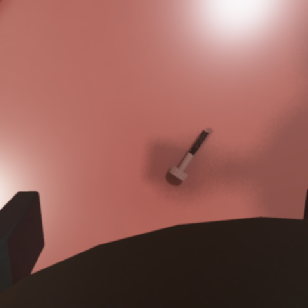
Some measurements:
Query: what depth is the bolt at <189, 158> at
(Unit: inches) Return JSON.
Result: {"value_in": 7.2}
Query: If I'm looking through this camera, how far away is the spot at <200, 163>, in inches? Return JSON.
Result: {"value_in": 7.5}
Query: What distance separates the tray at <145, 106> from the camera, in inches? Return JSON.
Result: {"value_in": 7.4}
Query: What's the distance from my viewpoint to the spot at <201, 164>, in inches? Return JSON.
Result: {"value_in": 7.5}
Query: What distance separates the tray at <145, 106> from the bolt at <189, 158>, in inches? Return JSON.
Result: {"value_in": 1.4}
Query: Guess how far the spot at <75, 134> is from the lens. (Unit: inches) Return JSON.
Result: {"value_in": 7.4}
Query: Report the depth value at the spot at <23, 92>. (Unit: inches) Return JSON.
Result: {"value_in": 7.3}
